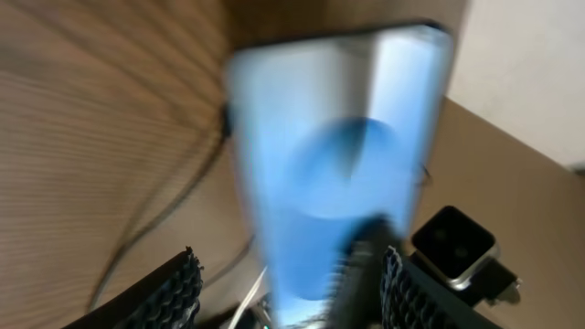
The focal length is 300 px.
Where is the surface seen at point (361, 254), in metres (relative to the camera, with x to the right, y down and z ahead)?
(0.031, 0.042, 0.138)

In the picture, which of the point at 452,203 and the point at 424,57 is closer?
the point at 424,57

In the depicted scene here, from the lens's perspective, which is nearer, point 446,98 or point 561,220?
point 561,220

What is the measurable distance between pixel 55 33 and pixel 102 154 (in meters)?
0.07

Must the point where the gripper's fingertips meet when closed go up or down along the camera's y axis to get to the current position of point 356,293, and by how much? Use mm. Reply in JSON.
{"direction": "down", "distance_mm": 28}

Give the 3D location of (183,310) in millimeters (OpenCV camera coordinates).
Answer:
(-33, 43, 87)

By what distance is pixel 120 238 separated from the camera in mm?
221

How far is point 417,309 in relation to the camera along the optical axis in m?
0.08

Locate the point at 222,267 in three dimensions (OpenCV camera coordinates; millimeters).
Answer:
(-106, 150, 434)

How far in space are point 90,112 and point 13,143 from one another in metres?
0.03

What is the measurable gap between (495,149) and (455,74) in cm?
25.9

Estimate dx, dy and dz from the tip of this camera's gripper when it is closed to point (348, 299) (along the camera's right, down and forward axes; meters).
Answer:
(0.027, 0.031, 0.048)

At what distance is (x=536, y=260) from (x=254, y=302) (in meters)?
0.72

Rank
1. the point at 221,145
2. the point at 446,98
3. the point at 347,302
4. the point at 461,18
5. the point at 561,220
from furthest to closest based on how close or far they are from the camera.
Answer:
the point at 446,98
the point at 561,220
the point at 461,18
the point at 221,145
the point at 347,302

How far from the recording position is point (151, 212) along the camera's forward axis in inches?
8.98

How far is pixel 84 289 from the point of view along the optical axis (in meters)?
0.23

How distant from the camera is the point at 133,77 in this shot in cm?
14.7

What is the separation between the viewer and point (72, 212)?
17.4cm

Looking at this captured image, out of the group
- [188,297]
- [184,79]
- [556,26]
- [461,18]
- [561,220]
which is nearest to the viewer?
[188,297]

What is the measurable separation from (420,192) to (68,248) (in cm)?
87.8

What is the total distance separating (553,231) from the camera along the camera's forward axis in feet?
2.43

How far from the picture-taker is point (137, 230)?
0.756 feet

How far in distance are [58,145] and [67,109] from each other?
2.1 centimetres

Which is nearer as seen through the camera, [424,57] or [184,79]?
[424,57]

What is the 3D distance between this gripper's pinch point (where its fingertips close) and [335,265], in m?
0.06

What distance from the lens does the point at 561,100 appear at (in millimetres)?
544

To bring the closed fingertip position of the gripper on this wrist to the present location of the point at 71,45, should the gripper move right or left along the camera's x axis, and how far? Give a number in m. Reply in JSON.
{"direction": "left", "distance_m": 0.090}
